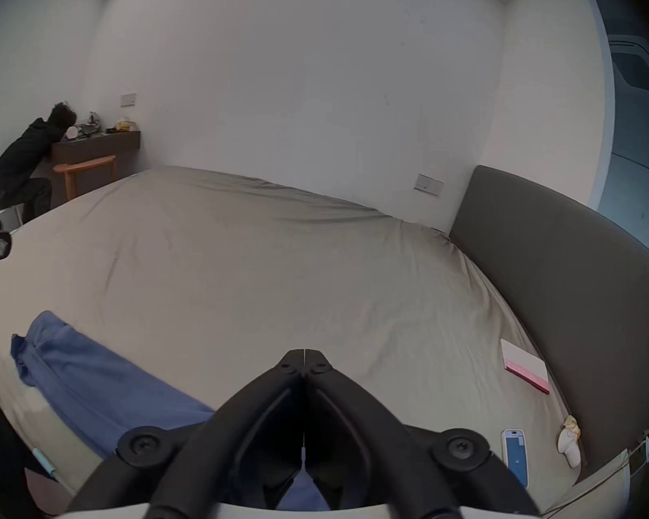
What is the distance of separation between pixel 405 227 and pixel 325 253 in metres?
0.696

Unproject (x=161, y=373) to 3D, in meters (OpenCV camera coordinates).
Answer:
(-0.258, 0.187, 0.278)

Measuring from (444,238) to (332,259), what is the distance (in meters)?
0.933

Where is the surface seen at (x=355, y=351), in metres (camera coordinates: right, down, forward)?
(0.064, 0.185, 0.440)

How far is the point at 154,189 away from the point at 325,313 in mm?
1009

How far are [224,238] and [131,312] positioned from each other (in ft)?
1.247

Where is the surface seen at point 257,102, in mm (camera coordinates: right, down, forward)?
(-372, -909, 1087)

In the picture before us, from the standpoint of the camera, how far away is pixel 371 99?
1.065 meters

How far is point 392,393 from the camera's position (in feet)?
1.218

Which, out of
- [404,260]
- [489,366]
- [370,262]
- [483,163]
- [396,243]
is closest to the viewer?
[489,366]

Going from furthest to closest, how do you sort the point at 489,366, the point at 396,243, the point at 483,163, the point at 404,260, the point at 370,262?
the point at 483,163, the point at 396,243, the point at 404,260, the point at 370,262, the point at 489,366

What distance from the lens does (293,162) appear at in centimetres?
126.7

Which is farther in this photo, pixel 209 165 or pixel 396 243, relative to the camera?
pixel 209 165

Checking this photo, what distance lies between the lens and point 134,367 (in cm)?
25.8

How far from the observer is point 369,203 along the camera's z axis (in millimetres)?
1367

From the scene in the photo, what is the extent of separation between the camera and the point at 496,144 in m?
1.011

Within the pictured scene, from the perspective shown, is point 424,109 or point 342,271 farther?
point 424,109

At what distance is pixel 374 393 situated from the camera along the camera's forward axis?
36.5 cm

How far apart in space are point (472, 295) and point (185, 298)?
0.941 meters

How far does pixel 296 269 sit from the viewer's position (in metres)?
0.632

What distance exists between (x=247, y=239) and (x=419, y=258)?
686 millimetres

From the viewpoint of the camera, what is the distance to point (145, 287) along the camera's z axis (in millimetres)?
409

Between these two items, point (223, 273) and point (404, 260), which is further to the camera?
point (404, 260)
